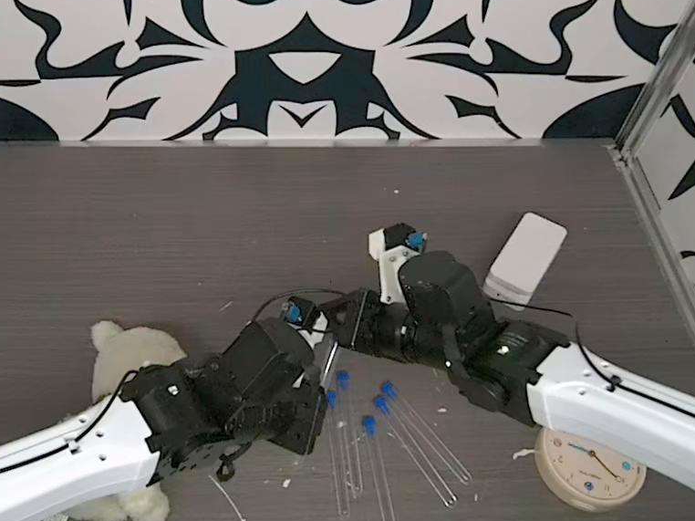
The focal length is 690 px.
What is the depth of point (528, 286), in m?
0.99
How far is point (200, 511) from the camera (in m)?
0.84
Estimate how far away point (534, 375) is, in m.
0.58
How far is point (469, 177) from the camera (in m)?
1.23
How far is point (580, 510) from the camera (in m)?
0.83
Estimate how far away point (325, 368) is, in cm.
78.9
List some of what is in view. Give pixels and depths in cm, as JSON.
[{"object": "white rectangular box", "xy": [532, 245], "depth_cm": 103.6}]
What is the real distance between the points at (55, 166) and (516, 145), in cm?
84.6
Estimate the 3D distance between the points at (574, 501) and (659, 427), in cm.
38.8
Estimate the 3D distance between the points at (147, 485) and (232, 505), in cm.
33.6
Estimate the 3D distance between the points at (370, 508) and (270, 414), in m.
0.28
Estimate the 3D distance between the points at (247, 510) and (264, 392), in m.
0.32
